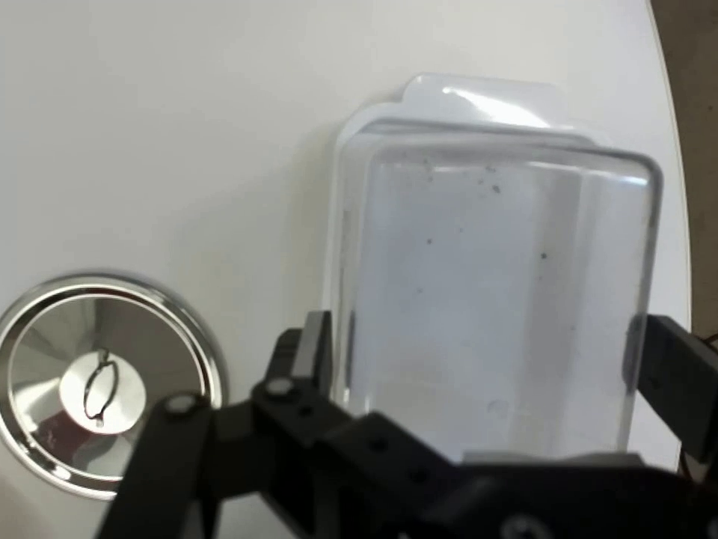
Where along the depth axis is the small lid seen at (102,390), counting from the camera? It's roughly 9.3 inches from the lens.
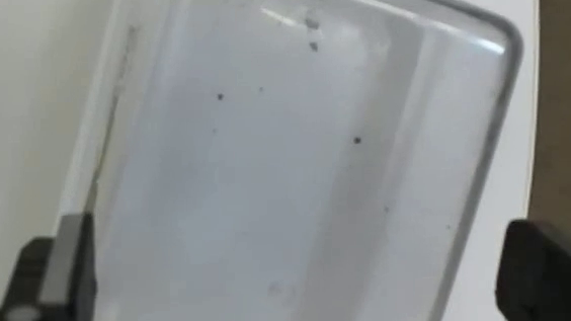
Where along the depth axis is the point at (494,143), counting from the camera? It's roughly 9.8 inches from the lens.
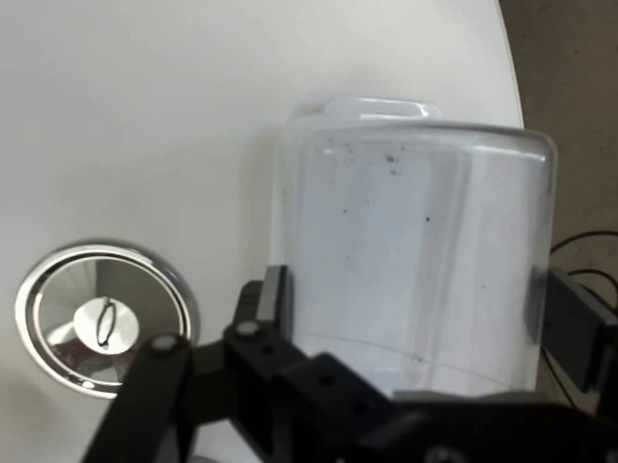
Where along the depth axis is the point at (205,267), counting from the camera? It's roughly 10.6 inches from the lens.
